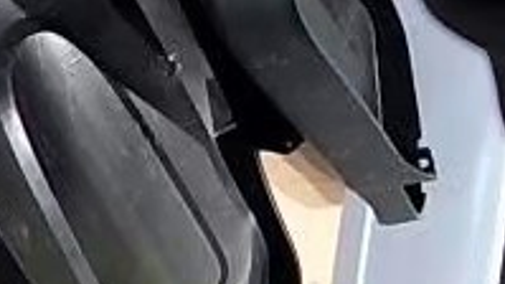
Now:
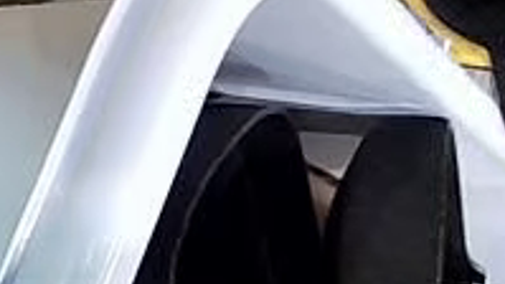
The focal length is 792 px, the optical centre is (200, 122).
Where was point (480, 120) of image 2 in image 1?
out of view
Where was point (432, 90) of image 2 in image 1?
out of view
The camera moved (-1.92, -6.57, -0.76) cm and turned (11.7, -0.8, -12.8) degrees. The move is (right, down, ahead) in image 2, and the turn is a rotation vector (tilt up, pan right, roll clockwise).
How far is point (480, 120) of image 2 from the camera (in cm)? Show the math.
Match in image 1: out of view, so can't triangulate
Depth by eye ≈ 33.3 cm
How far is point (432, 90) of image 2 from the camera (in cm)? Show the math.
Match in image 1: out of view, so can't triangulate
Depth by eye ≈ 30.0 cm
